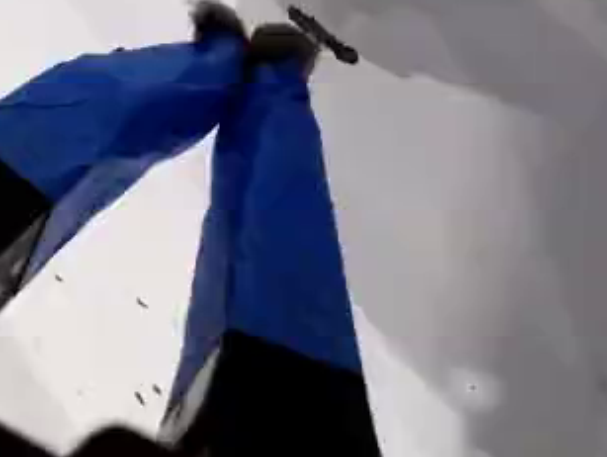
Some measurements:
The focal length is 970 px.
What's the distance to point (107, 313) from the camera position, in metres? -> 0.244 m
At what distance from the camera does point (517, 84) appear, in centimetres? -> 15.0 cm
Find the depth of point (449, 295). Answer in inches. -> 6.8 in
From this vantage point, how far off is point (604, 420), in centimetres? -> 16.2 cm
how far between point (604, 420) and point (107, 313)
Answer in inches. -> 5.0 in
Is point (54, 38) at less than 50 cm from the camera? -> yes
